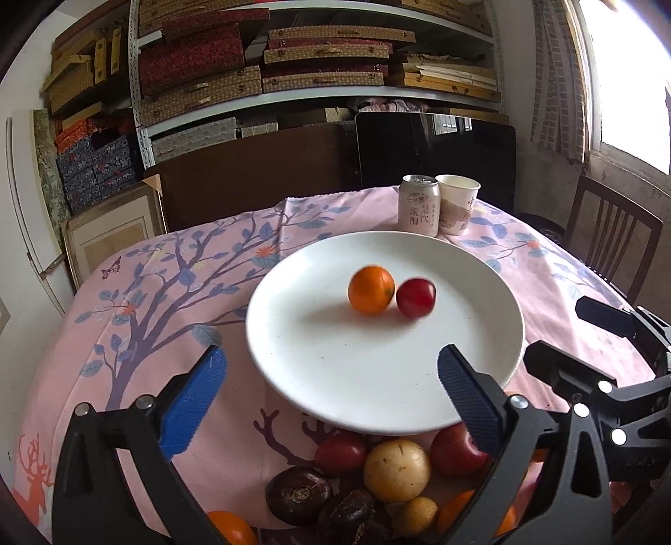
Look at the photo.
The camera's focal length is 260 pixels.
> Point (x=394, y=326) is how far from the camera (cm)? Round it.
About 23 cm
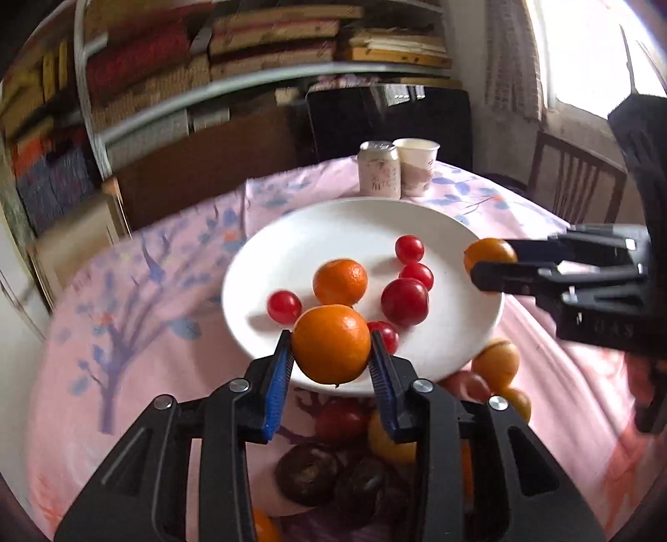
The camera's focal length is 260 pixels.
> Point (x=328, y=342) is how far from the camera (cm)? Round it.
About 10 cm
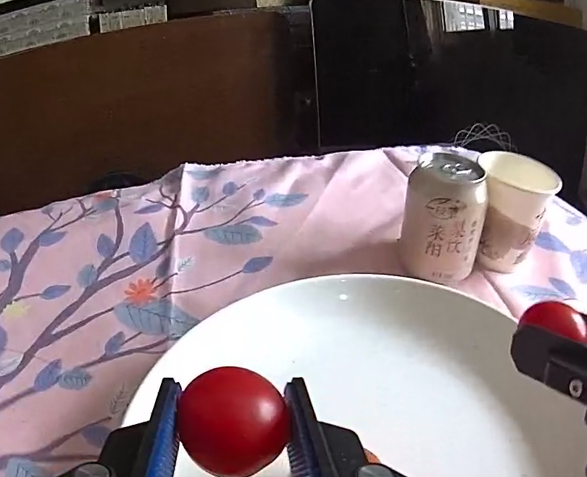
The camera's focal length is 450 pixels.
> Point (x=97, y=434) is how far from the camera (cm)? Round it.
About 22 cm
